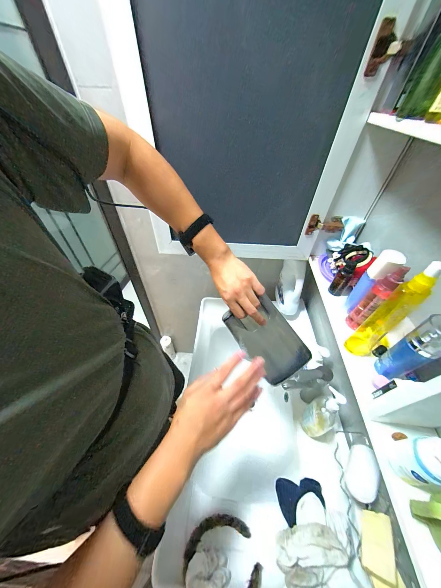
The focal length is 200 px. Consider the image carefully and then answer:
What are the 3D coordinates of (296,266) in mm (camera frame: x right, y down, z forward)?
(298, -106, 782)

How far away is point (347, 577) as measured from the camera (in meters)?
0.39

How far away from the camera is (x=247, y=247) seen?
618 millimetres

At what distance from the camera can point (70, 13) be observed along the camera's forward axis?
1.441ft

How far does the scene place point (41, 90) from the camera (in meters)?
0.21

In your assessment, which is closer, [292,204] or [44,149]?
[44,149]

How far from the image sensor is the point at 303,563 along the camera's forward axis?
397mm

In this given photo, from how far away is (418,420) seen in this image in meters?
0.32

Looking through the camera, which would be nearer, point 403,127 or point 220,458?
point 403,127

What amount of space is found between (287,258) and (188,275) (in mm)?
491

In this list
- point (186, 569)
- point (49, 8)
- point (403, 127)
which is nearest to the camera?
point (403, 127)

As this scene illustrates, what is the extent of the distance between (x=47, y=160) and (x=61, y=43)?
1.938 feet

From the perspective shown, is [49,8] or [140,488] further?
[49,8]

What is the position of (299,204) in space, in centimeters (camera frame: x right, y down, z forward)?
(22.8, -25.7, 57.2)

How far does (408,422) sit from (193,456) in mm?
352

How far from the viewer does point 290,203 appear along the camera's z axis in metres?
0.57

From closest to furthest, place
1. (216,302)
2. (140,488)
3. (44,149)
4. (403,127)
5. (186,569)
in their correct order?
(44,149), (140,488), (403,127), (186,569), (216,302)

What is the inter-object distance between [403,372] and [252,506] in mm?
489

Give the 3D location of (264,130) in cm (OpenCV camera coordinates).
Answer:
(8.9, -32.9, 40.2)

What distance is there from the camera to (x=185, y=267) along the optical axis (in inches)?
36.78

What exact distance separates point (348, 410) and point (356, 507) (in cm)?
19.4

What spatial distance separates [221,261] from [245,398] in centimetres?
26.1

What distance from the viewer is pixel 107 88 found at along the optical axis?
53.5 cm
